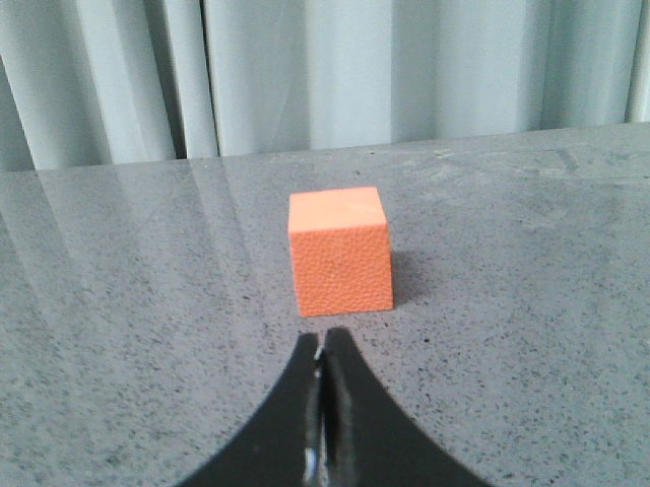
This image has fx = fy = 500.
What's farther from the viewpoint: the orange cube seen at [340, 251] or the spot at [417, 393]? It would be the orange cube seen at [340, 251].
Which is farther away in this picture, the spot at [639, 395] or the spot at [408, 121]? The spot at [408, 121] is farther.
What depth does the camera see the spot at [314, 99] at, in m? Looks like 0.662 metres.
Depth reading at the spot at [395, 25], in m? Maybe 0.600 metres.
